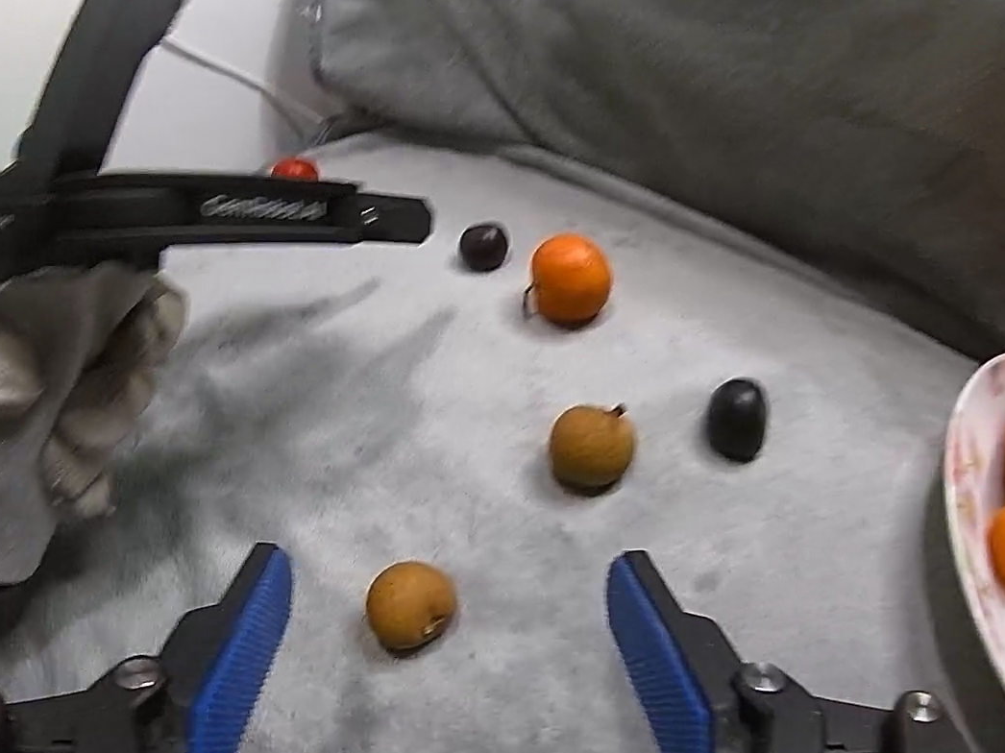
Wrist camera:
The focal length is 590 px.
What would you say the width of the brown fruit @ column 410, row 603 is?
2.6 centimeters
